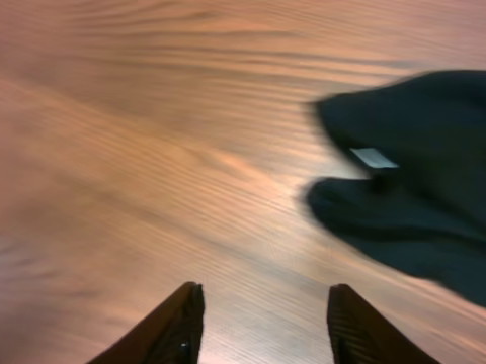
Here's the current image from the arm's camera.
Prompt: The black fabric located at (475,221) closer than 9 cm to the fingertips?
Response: No

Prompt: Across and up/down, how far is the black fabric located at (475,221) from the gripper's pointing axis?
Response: 15.4 cm to the right, 5.6 cm down

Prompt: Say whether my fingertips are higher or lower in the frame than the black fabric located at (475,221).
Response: Lower

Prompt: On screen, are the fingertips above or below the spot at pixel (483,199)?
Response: Below

